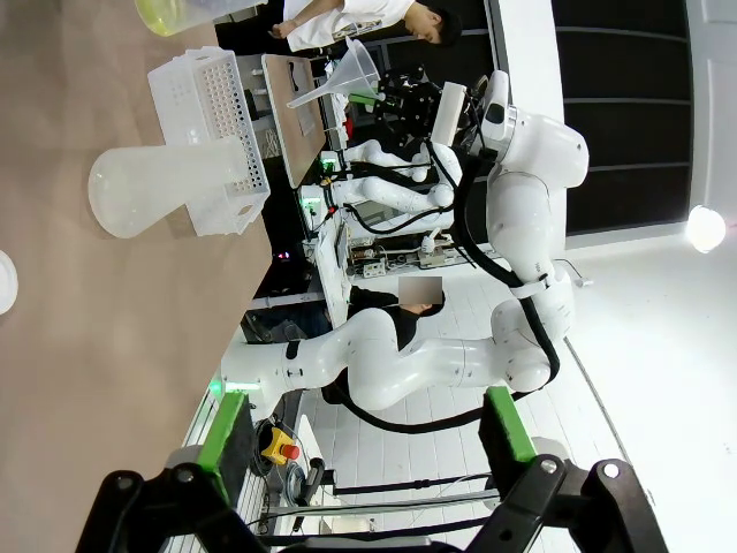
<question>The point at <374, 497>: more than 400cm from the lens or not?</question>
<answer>no</answer>
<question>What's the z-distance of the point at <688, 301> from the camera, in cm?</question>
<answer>~325.3cm</answer>
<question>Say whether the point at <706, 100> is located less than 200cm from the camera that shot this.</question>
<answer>no</answer>
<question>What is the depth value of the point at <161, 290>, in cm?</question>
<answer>~49.4cm</answer>
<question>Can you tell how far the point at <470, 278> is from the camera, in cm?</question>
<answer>~457.6cm</answer>
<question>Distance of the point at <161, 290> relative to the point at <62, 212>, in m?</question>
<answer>~0.190m</answer>
